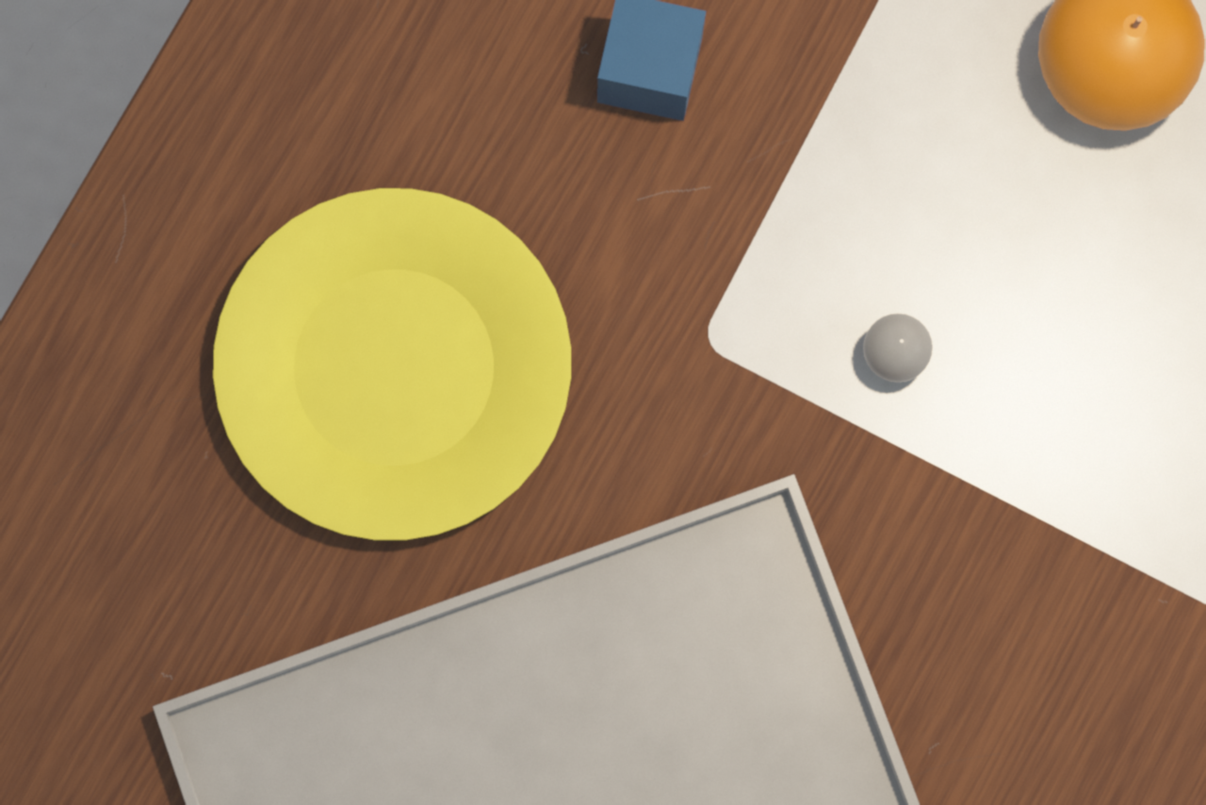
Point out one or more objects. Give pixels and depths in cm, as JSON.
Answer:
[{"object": "cube", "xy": [650, 57], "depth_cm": 137.0}]

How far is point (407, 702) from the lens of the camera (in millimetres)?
1357

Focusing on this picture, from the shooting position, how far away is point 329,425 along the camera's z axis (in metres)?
1.38

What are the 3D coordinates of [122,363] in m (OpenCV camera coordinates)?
(-0.218, -0.018, 1.385)

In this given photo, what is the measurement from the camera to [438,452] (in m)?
1.38

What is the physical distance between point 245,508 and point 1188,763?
0.44 m

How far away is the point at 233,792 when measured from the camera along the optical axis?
1.35 meters

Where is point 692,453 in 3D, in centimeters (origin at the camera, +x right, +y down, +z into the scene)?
(4.1, 2.3, 138.0)

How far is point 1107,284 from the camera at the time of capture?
139.6cm

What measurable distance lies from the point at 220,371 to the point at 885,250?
308 mm

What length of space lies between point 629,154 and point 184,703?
1.056 feet

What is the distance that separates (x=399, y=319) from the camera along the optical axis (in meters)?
1.39

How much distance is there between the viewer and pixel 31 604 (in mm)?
1366

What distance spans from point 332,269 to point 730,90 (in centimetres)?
20.2

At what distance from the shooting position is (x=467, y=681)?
1359mm
